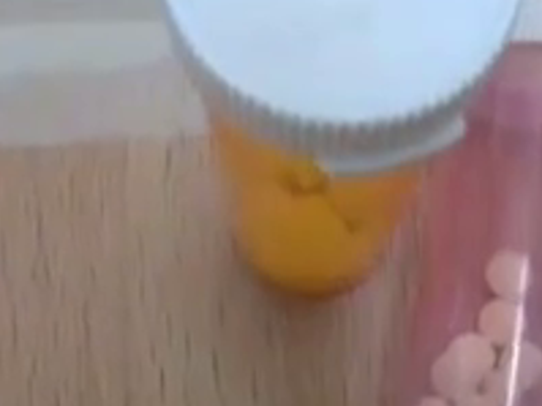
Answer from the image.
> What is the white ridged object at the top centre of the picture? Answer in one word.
Lid
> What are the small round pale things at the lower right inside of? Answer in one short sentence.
They are inside a see-through pink container.
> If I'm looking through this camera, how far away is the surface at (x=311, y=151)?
roughly 6.4 cm
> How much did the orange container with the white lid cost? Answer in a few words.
Can't tell from the photo.
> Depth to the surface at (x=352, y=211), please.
roughly 8.2 cm
